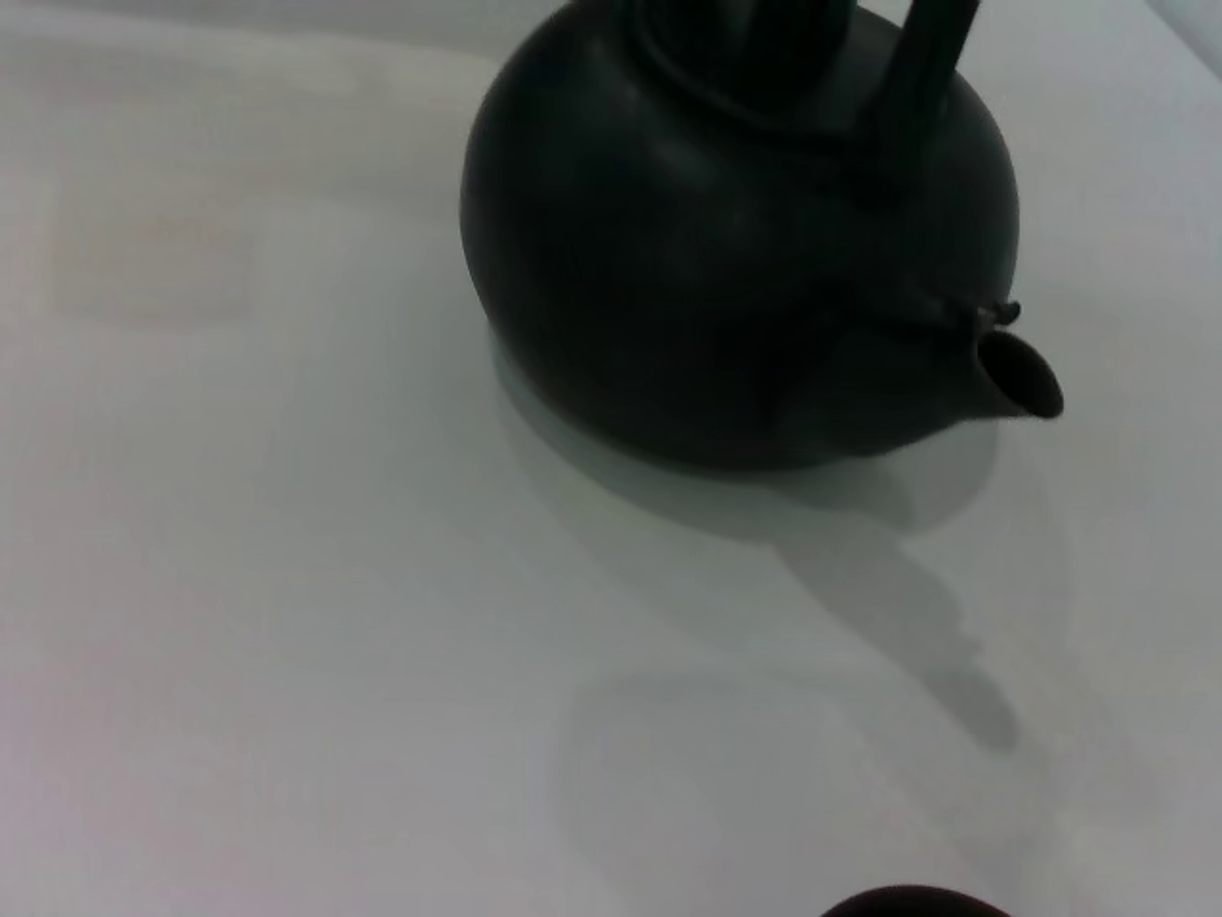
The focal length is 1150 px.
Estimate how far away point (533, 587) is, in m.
0.249
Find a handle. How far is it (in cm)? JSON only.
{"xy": [892, 132], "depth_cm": 22.2}
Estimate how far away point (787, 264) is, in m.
0.221
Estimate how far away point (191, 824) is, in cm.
20.0
